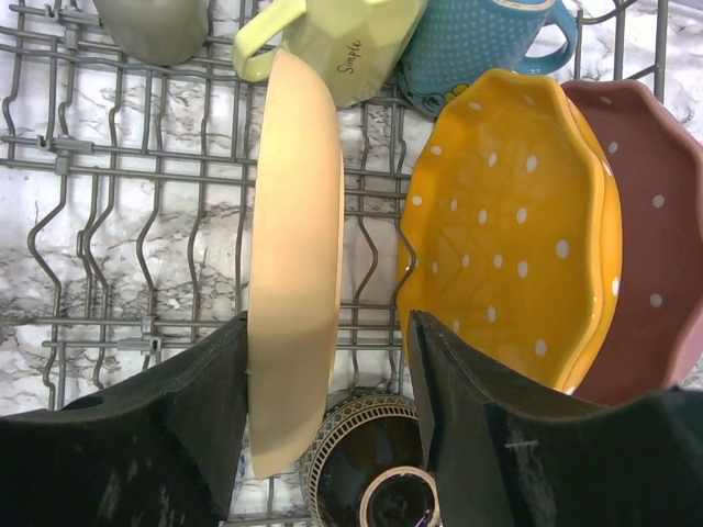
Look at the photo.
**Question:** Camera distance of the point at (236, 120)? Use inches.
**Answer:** 12.1 in.

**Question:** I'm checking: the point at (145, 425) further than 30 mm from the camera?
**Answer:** Yep.

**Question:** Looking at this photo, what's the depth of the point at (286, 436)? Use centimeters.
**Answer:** It's about 14.2 cm away.

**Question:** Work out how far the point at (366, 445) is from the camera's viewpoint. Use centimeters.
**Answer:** It's roughly 27.7 cm from the lens.

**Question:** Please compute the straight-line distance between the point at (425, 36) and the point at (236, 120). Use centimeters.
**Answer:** Approximately 14.1 cm.

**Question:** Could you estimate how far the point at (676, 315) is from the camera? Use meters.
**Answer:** It's roughly 0.176 m from the lens.

